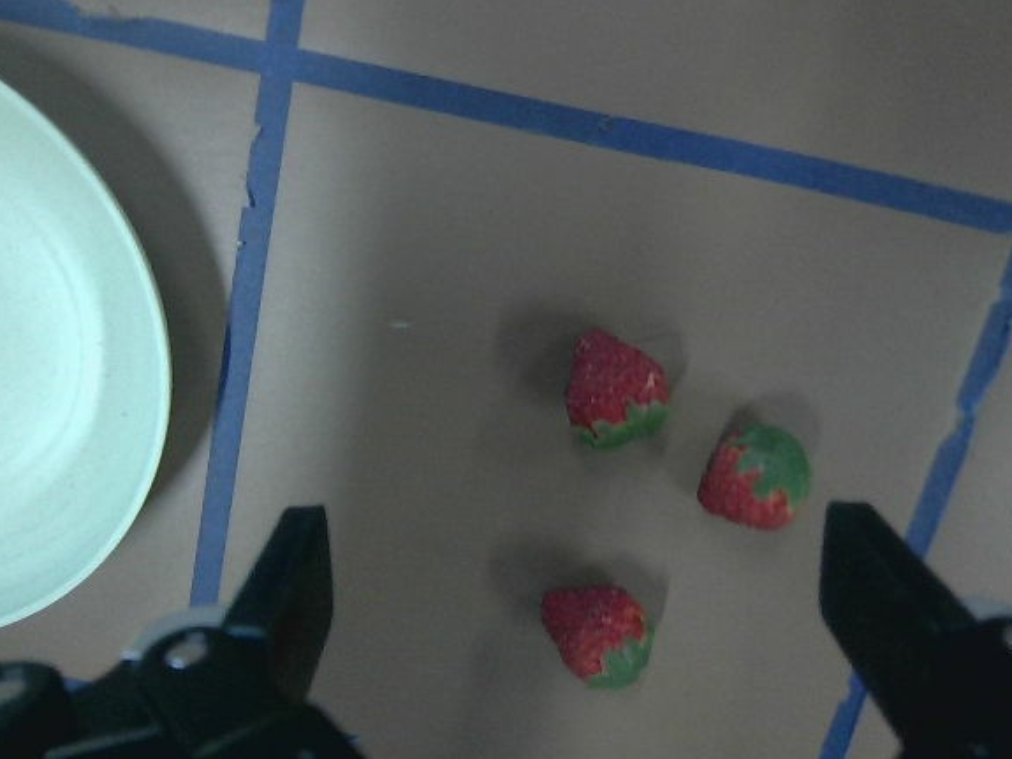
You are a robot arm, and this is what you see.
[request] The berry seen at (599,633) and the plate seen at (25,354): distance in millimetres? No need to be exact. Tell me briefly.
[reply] It's about 206 millimetres.
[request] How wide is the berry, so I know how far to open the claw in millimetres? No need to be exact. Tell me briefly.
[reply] 34 millimetres, roughly.
